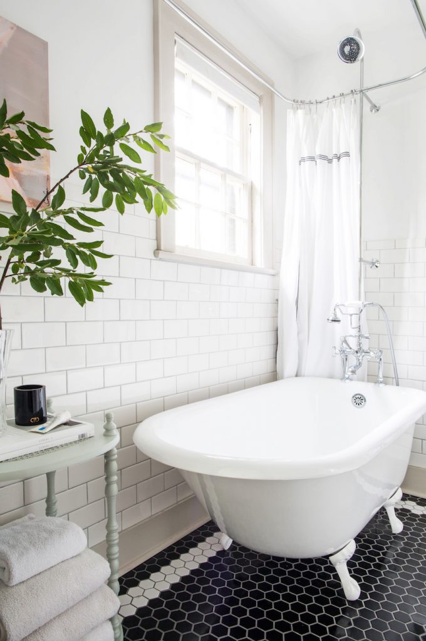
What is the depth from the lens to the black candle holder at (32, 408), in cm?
127.2
